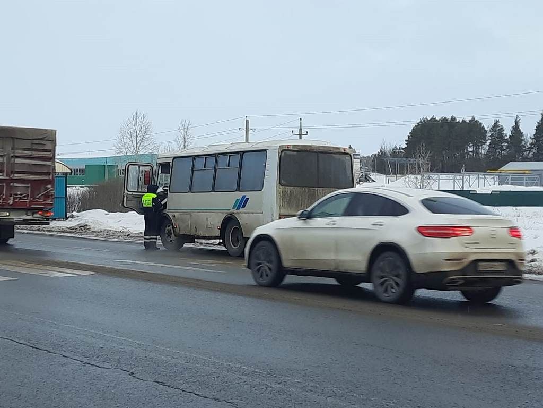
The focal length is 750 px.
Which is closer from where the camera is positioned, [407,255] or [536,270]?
[407,255]

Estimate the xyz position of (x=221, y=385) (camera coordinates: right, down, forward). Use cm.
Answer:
(-39, 143, 591)

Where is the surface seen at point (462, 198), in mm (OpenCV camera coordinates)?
(2617, -69, 10336)

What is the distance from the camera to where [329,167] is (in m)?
18.1

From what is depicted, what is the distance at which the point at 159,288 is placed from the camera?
1145 cm

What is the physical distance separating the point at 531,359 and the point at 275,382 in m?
2.48

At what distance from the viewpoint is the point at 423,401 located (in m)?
5.50

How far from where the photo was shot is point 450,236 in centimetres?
941

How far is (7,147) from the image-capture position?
64.3 feet

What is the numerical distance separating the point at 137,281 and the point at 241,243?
6.27m

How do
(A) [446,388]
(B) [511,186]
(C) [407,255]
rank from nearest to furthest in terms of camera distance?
(A) [446,388] < (C) [407,255] < (B) [511,186]

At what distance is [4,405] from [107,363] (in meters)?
1.31

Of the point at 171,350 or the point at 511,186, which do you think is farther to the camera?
the point at 511,186

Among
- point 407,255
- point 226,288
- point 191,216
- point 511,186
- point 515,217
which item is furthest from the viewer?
point 511,186

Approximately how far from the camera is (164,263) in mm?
15555

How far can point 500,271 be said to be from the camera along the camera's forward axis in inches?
377

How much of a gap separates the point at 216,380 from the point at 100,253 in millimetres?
12377

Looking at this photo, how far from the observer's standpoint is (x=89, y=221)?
30.7 meters

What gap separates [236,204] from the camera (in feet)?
60.2

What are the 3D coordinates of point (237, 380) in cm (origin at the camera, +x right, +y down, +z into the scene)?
(-28, 142, 607)

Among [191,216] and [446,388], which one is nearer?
[446,388]

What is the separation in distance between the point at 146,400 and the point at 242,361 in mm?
1355

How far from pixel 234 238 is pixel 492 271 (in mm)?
9876
